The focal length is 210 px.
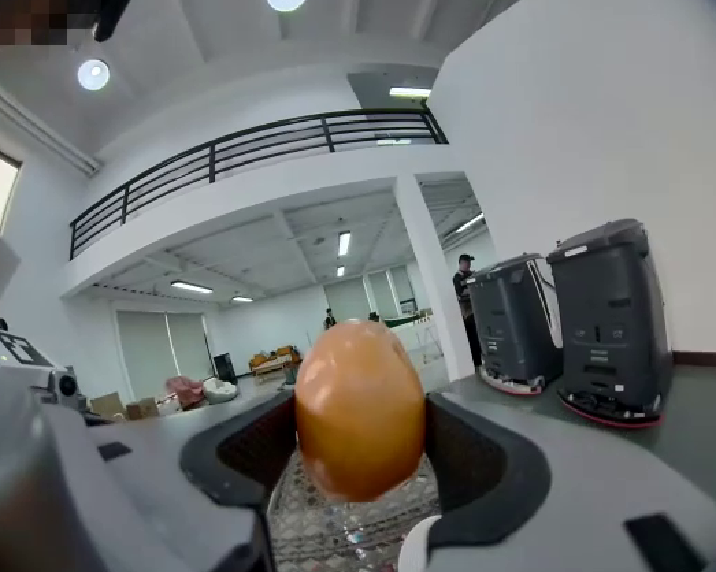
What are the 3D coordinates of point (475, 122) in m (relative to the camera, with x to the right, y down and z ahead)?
(1.264, -1.782, 1.712)

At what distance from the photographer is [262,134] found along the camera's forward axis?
2.06 meters

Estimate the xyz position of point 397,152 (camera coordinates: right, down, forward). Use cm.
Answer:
(43.8, -149.8, 206.2)

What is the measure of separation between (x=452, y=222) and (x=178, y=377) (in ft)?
23.64

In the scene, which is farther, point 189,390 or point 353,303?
point 353,303

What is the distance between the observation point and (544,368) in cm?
114.8

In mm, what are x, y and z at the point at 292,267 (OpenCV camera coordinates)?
(-1437, -405, 4400)

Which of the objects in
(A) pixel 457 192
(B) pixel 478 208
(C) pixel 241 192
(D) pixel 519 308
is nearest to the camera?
(D) pixel 519 308

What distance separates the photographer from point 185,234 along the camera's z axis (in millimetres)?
1823

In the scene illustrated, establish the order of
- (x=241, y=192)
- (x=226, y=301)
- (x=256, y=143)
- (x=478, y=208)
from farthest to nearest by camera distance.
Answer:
(x=226, y=301) → (x=478, y=208) → (x=256, y=143) → (x=241, y=192)

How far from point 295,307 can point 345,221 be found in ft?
12.68

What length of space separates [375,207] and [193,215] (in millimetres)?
2335

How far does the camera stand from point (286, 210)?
2366 millimetres

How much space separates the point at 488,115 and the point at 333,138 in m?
1.73

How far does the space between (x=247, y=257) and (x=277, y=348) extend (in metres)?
3.64

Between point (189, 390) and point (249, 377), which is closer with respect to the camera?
point (189, 390)

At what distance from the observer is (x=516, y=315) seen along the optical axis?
1.25m

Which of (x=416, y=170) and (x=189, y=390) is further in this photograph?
(x=189, y=390)

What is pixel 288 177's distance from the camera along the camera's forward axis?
188.0 centimetres

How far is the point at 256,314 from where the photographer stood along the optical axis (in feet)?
19.72

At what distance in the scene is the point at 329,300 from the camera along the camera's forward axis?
6.29m

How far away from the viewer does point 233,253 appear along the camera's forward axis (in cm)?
301.6

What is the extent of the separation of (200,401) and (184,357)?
137.6 centimetres
